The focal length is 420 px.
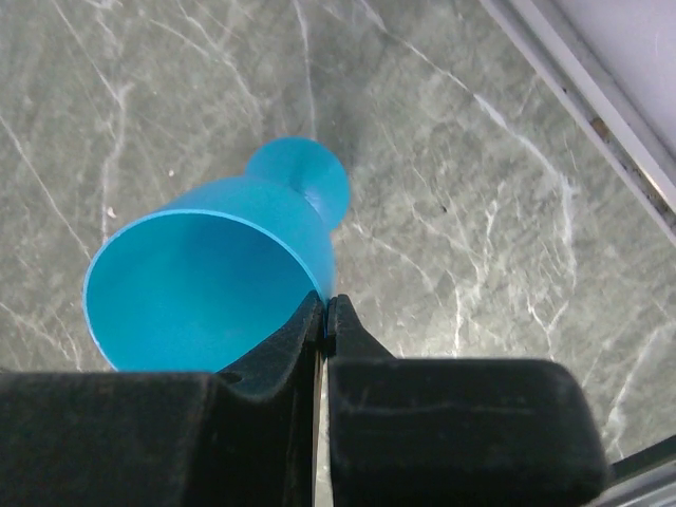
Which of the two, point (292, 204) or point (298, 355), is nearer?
point (298, 355)

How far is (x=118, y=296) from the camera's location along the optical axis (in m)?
0.15

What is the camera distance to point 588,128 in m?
0.29

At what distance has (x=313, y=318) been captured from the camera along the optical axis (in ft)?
0.38

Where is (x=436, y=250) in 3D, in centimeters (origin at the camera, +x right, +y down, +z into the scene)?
(7.2, 0.0, 33.1)

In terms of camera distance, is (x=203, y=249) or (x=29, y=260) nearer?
(x=203, y=249)

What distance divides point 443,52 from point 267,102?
0.14 metres

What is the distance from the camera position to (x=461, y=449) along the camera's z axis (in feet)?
0.10

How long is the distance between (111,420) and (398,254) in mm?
311

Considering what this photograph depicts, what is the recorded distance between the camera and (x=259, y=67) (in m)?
0.32

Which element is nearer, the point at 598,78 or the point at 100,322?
the point at 100,322

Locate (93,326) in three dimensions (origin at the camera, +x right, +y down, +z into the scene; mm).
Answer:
(-87, 26, 142)

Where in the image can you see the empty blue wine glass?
(202,280)

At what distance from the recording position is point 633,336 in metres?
0.32

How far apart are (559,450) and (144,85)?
393mm

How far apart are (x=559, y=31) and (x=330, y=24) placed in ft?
0.53

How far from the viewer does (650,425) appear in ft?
1.10

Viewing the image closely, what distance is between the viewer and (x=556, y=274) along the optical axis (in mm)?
317
